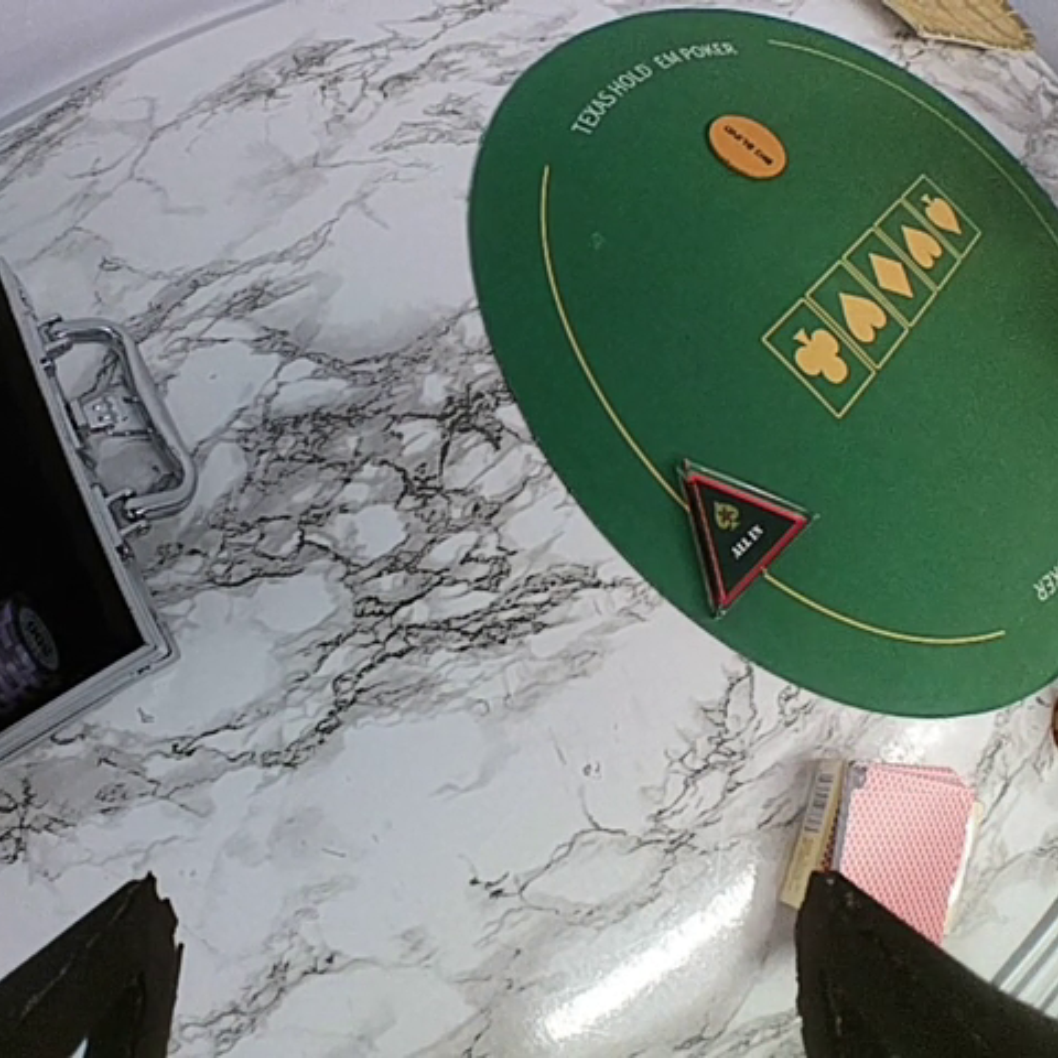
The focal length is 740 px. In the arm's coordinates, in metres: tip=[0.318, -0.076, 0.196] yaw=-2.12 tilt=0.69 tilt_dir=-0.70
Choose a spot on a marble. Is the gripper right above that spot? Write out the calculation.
Marble: at (450, 794)
Spot straight below the gripper: (426, 805)
Gap right in the image ≈ 0.010 m
Gap up in the image ≈ 0.004 m
Image right, in the arm's axes = (cos(yaw), sin(yaw)) = (cos(-2.12), sin(-2.12)) = (-0.522, -0.853)
Image up, in the arm's axes = (-sin(yaw), cos(yaw)) = (0.853, -0.522)
Move = gap right * image right + gap up * image up = 0.010 * (-0.522, -0.853) + 0.004 * (0.853, -0.522) = (-0.002, -0.011) m
Target = tip + move = (0.318, -0.076) + (-0.002, -0.011) = (0.316, -0.087) m
Length of the move = sqrt((-0.002)^2 + (-0.011)^2) = 0.011 m
Lined up (within 0.02 m)? 0.011 < 0.02, so yes
